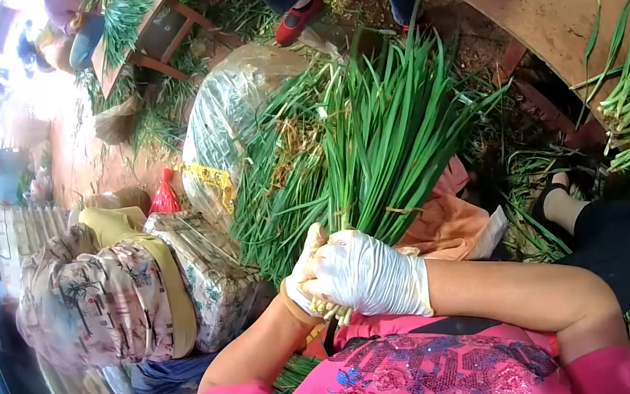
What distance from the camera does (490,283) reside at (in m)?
0.23

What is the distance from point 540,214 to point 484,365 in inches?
24.58

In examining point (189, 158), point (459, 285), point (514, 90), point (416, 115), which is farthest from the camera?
point (189, 158)

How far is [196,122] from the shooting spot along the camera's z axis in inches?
32.22

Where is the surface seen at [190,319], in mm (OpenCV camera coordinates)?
(-397, 383, 768)

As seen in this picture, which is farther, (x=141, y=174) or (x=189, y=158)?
(x=141, y=174)

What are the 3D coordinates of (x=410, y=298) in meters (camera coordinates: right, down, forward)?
(0.098, 0.108, 0.272)

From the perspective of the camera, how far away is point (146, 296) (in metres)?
0.64

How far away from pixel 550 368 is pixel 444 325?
13.2cm

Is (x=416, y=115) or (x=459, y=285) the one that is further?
(x=416, y=115)

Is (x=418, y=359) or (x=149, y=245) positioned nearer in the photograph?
(x=418, y=359)

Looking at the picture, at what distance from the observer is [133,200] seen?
46.63 inches

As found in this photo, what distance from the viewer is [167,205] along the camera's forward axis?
3.813ft

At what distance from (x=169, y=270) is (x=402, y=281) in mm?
734

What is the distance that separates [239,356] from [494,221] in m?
0.47

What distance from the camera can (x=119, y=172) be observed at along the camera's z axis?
4.724ft

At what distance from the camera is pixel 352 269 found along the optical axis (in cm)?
27.5

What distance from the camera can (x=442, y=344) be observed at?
0.21m

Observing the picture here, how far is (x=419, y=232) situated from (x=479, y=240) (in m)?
0.11

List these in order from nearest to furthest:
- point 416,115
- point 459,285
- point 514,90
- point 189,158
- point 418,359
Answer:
point 418,359
point 459,285
point 416,115
point 514,90
point 189,158

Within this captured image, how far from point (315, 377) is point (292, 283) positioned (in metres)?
0.12

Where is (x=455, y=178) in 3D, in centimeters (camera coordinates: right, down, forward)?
(24.8, -3.2, 45.4)

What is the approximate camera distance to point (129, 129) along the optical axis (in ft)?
4.50
